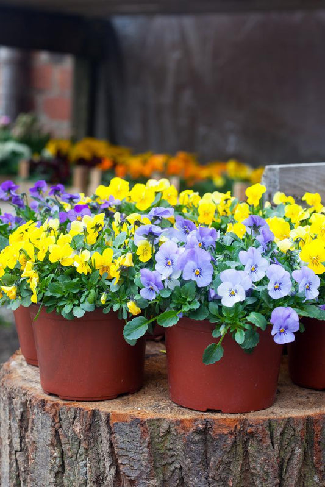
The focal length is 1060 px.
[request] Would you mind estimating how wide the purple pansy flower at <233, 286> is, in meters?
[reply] 0.040 meters
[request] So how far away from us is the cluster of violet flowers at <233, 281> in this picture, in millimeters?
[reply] 1114 millimeters
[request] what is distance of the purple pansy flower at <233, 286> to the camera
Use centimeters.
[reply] 111.3 centimeters
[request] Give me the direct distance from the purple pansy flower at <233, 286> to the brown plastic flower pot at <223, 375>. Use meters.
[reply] 0.118 meters
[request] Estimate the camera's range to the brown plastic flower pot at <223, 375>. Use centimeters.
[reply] 117.6 centimeters
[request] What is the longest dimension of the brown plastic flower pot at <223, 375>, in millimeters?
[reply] 127 millimeters
